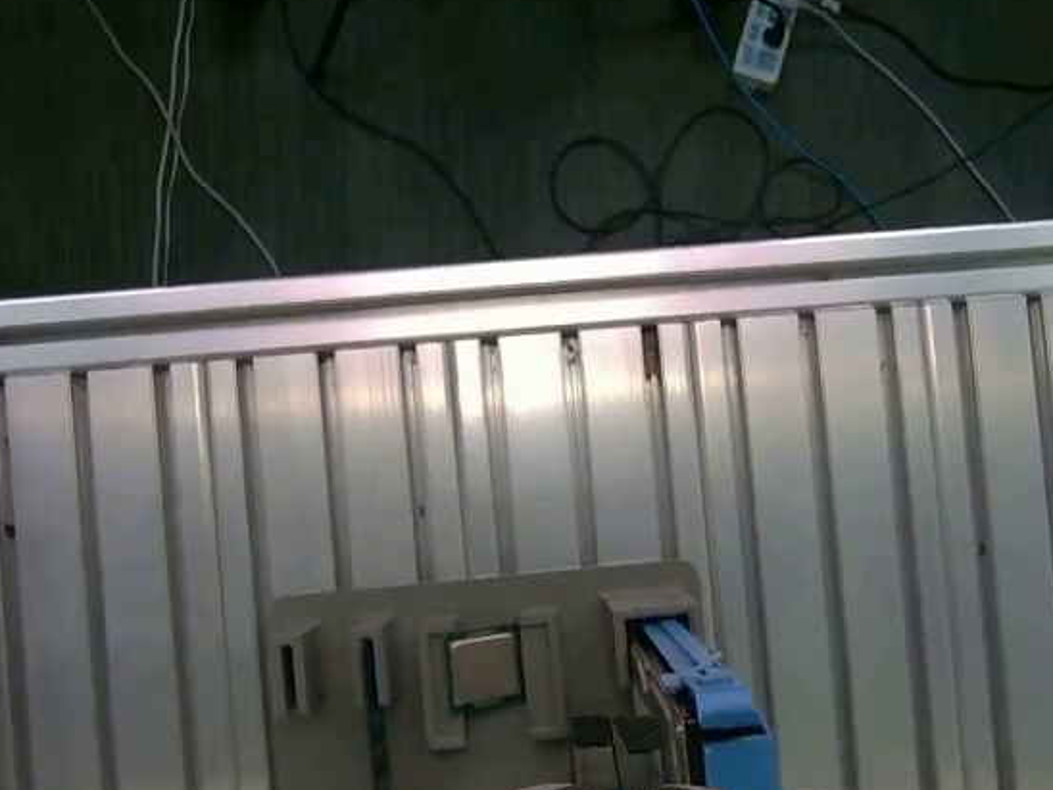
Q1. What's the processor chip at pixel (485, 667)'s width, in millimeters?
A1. 31mm.

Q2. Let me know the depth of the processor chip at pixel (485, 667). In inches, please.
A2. 13.9in.

